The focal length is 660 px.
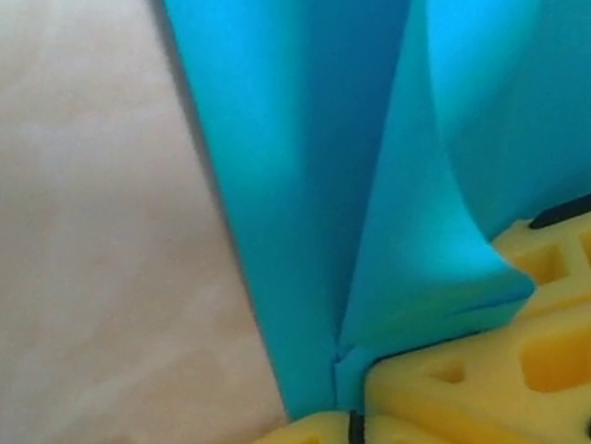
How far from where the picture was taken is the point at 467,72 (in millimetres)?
89

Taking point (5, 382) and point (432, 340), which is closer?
point (5, 382)

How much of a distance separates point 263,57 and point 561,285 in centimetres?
5.2

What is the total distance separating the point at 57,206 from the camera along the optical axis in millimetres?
66

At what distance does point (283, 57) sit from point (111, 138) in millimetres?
21

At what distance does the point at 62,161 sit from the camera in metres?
0.065

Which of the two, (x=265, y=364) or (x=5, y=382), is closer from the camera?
(x=5, y=382)

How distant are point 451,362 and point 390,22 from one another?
4.4 cm

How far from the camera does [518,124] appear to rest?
10.3 cm

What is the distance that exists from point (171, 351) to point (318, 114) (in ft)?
0.107

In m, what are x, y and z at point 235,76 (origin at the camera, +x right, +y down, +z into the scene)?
(-0.006, -0.016, 0.071)

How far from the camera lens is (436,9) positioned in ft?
0.274

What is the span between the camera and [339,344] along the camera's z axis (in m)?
0.090

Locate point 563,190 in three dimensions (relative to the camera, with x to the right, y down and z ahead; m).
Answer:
(0.048, -0.006, 0.114)

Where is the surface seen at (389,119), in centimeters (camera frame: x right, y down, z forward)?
(1.2, -1.3, 8.2)

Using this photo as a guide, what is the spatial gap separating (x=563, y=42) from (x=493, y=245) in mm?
35

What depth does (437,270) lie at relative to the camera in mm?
86

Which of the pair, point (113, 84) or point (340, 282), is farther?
point (340, 282)

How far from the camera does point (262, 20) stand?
7.1 centimetres

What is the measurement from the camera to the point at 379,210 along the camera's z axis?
0.269ft
